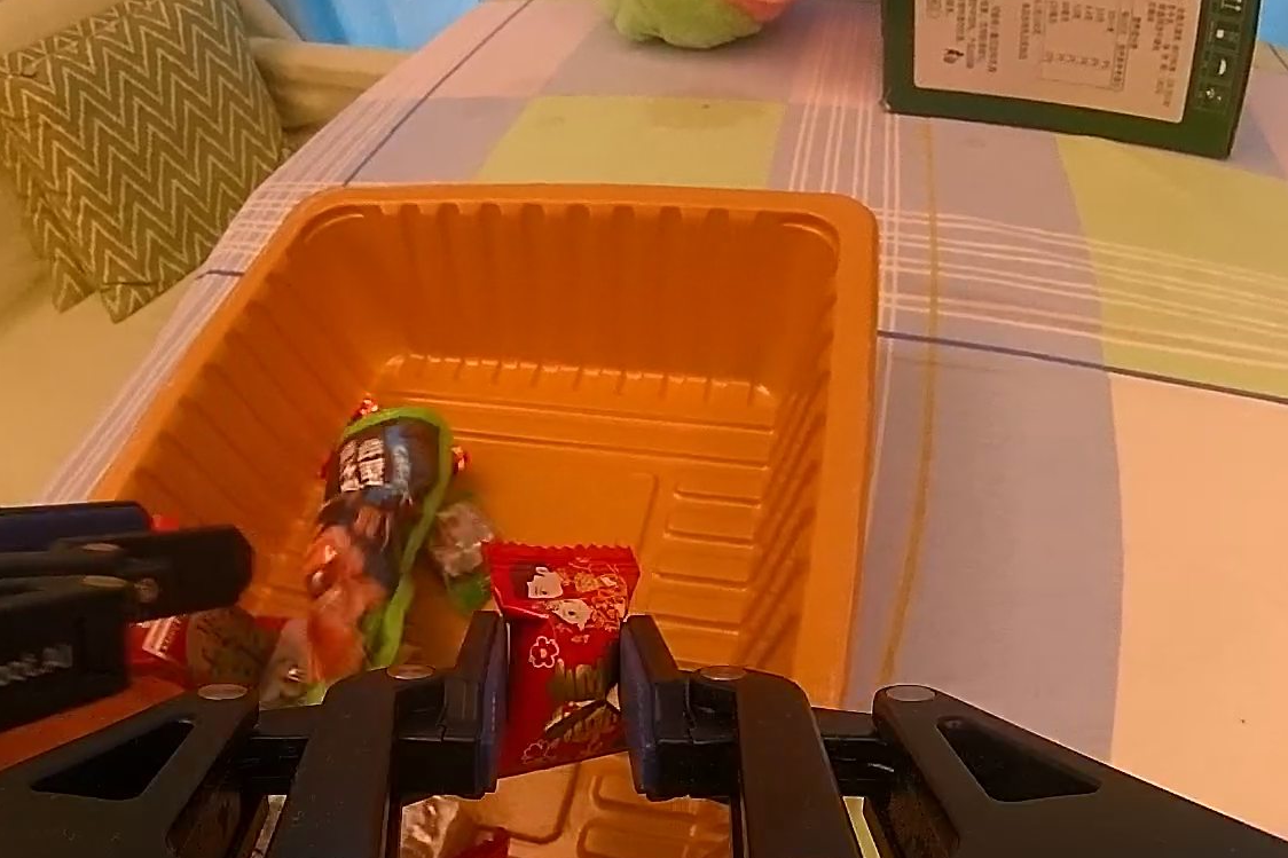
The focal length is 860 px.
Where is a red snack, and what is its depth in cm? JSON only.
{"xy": [560, 597], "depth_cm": 14.6}
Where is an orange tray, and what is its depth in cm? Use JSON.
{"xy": [650, 369], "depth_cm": 31.2}
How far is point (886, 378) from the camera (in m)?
0.294
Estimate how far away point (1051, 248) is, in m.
0.320
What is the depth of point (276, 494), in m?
0.291
